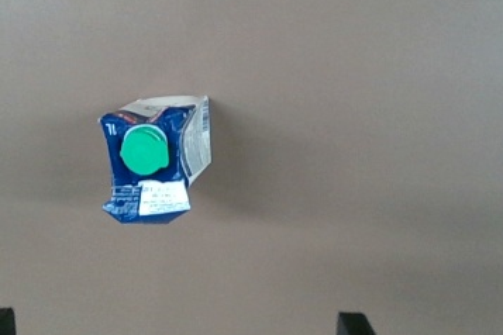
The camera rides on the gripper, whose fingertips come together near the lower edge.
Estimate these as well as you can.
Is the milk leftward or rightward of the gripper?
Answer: left
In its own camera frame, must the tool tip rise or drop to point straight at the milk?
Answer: up
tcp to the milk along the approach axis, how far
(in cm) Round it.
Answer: 21
